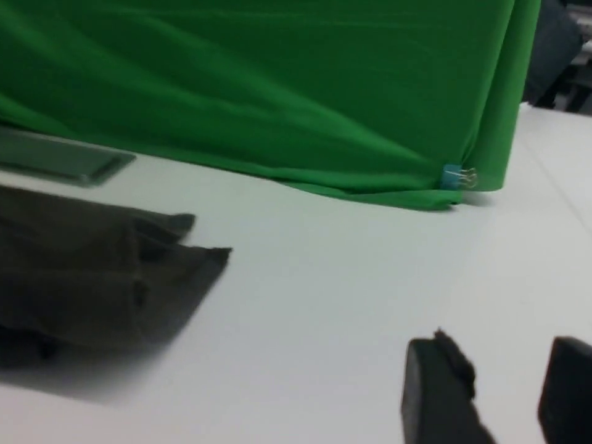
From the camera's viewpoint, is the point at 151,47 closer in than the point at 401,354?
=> no
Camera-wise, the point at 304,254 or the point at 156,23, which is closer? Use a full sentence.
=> Looking at the point at 304,254 and the point at 156,23, the camera sits closer to the point at 304,254.
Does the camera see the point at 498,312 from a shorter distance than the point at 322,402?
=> no
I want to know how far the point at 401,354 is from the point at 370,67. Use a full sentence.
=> The straight-line distance between the point at 401,354 and the point at 370,67 is 35.4 cm.
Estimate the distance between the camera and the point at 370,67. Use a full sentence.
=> By my estimate, the point at 370,67 is 64.0 cm from the camera.
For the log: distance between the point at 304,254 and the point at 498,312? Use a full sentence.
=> The point at 498,312 lies at a distance from the point at 304,254 of about 18.1 cm.
